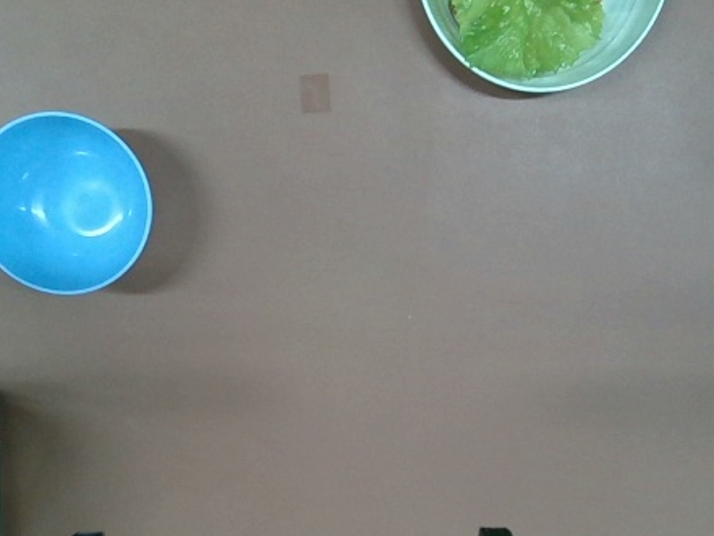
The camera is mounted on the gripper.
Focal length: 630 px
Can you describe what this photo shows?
The photo looks down on a plain greyish-brown surface. An empty blue bowl sits at the left edge, and a pale green dish holding a leafy green piece that looks like lettuce is partly in view at the top right. Two small dark tips show at the bottom edge, and there is a dark shape at the lower left.
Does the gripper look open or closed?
Open, with its two dark tips far apart
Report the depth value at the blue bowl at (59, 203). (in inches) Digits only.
19.7
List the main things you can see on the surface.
A blue bowl and a pale green dish with leafy greens
